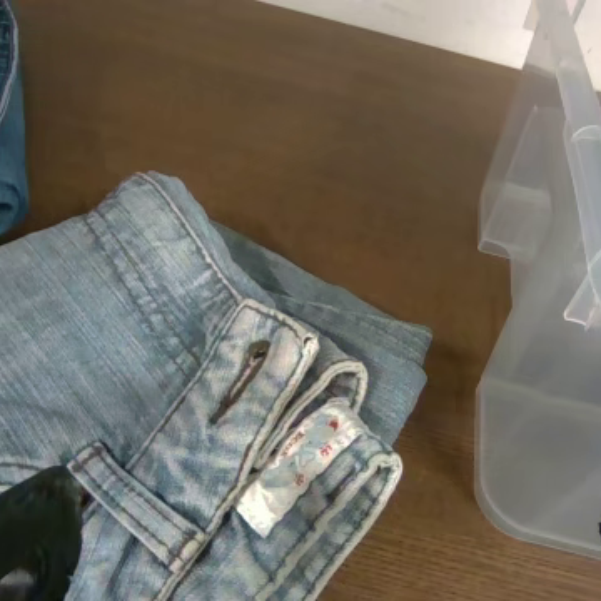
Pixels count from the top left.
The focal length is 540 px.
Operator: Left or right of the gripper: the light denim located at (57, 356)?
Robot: Left, no doubt.
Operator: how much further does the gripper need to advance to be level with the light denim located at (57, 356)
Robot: About 9.2 centimetres.
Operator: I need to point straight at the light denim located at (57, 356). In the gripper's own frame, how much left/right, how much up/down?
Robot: You'd move 10.2 centimetres left and 2.9 centimetres down.
